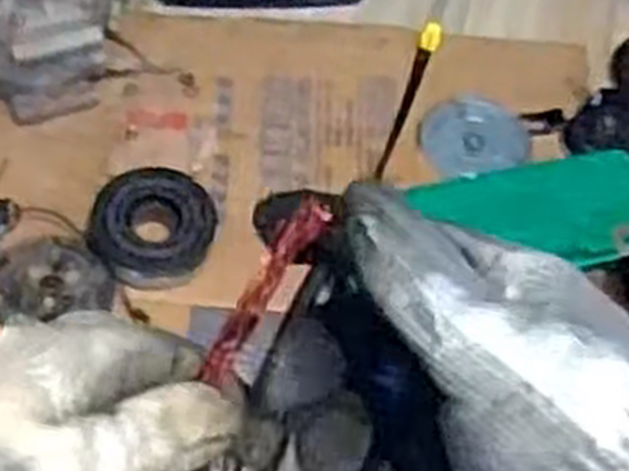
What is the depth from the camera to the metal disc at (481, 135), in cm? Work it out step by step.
Opposite edges: (417, 137), (531, 137)
Physical size across the line of sight ≈ 10.5 cm
Size in the image = 531 - 417 = 114 px
Focal length ≈ 1180 px
Depth = focal length × physical size / size in the image = 1180 × 10.5 / 114 = 108.7 cm
